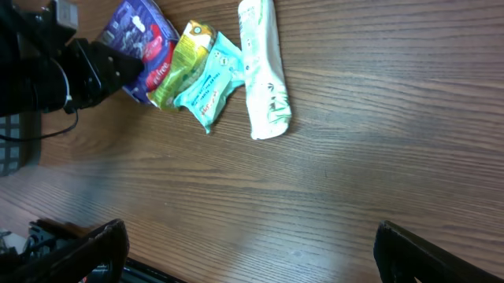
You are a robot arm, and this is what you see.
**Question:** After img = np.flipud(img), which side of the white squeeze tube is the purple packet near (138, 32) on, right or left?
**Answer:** left

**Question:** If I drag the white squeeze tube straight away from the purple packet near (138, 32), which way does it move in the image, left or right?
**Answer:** right

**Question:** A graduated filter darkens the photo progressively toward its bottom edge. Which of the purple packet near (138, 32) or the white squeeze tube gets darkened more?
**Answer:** the white squeeze tube

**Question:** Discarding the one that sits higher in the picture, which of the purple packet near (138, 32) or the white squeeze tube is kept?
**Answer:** the white squeeze tube

